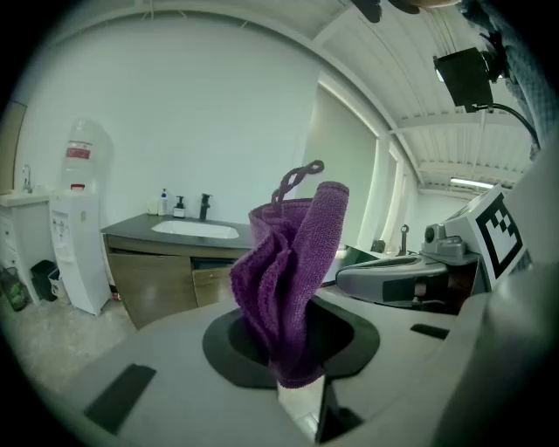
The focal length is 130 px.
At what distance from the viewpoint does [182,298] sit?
0.50m

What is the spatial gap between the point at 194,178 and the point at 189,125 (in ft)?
1.28

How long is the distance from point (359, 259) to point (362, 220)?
1015 mm

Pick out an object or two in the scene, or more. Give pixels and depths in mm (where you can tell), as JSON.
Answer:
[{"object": "cabinet", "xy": [162, 285]}, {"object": "cloth", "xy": [292, 271], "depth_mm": 80}]

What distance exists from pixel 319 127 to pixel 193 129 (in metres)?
1.23

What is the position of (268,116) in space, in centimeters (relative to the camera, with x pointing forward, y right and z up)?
(91.3, -12.0, 90.6)

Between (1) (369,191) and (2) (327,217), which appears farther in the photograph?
(1) (369,191)

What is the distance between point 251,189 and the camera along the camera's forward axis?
3.348ft

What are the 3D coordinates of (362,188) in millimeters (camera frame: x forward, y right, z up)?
(1905, 1275, 598)

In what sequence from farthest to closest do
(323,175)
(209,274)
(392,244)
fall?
1. (392,244)
2. (323,175)
3. (209,274)

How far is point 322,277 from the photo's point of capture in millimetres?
77

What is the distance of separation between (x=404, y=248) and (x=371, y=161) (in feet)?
6.37

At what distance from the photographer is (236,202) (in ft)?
3.24

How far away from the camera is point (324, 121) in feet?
4.12

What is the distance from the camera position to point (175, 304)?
483 mm

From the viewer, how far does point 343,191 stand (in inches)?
3.03

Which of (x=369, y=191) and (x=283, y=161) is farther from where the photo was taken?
(x=369, y=191)

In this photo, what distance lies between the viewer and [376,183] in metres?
2.01
